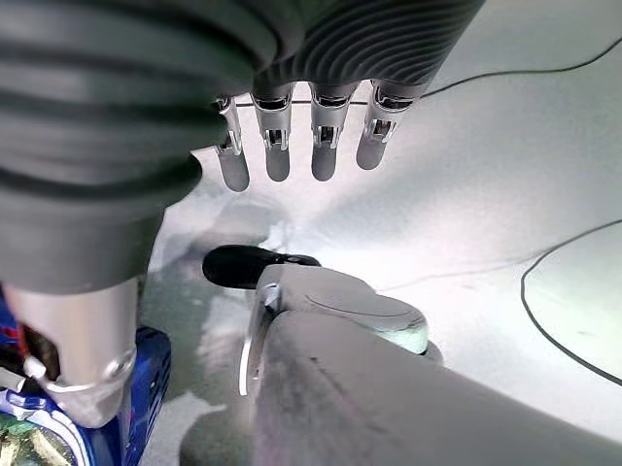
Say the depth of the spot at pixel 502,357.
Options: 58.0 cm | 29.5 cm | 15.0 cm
58.0 cm
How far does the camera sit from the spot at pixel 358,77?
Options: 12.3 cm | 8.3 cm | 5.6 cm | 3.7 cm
8.3 cm
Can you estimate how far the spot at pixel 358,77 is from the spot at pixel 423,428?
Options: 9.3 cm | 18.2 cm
9.3 cm
